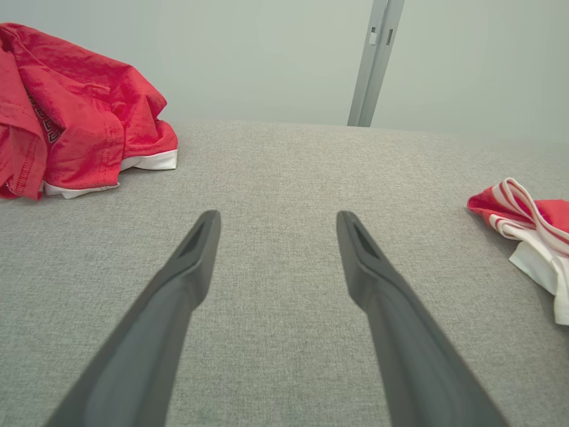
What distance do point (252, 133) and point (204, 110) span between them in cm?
36.6

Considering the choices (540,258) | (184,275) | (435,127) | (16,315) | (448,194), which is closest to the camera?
(184,275)

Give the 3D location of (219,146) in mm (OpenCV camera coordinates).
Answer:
(-81, -84, 357)

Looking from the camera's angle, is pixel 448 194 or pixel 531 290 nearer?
pixel 531 290

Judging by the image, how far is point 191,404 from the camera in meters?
0.154

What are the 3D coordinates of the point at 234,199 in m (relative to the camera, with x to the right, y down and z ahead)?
(-0.047, -0.013, 0.274)

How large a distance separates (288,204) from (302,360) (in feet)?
0.456

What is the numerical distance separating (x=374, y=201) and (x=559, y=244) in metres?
0.142

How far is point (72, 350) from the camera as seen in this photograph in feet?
0.532

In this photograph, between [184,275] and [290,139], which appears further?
[290,139]

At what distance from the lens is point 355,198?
0.969 ft

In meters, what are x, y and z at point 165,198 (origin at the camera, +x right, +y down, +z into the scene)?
(-0.112, -0.013, 0.266)

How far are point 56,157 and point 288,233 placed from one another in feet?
0.699

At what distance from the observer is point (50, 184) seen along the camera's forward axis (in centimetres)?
24.6

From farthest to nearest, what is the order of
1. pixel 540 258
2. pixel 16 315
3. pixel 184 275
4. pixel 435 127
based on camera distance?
pixel 435 127
pixel 540 258
pixel 16 315
pixel 184 275

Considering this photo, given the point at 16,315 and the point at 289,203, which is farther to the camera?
the point at 289,203

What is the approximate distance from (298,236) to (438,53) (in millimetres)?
683

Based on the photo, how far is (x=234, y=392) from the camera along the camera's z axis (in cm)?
16.1

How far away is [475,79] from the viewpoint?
2.383ft

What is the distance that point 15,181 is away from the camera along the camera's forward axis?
229 millimetres

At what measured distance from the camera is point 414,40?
0.656 meters

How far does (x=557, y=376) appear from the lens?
7.30 inches

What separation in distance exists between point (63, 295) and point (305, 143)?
11.95 inches
